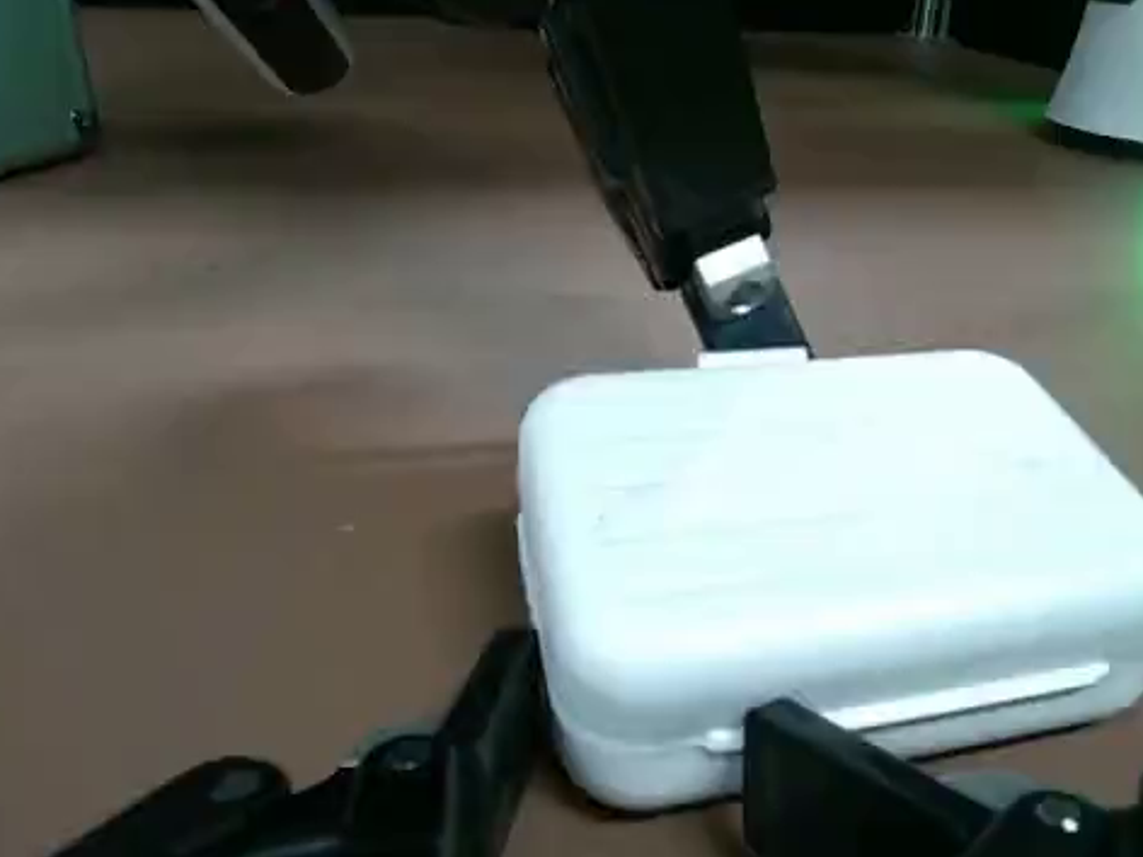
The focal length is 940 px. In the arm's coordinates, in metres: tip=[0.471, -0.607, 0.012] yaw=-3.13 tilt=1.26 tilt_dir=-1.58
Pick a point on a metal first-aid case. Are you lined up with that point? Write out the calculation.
Metal first-aid case: at (10, 98)
Spot straight below the gripper: (656, 676)
Gap right in the image ≈ -0.311 m
Gap up in the image ≈ 0.310 m
Image right, in the arm's axes = (cos(yaw), sin(yaw)) = (cos(-3.13), sin(-3.13)) = (-1.000, -0.012)
Image up, in the arm's axes = (-sin(yaw), cos(yaw)) = (0.012, -1.000)
Move = gap right × image right + gap up × image up = -0.311 × (-1.000, -0.012) + 0.310 × (0.012, -1.000) = (0.315, -0.306) m
New position = tip + move = (0.471, -0.607) + (0.315, -0.306) = (0.786, -0.913) m
Length of the move = √(0.315² + (-0.306)²) = 0.439 m
Lined up (within 0.02 m)? 0.439 ≥ 0.02, so no
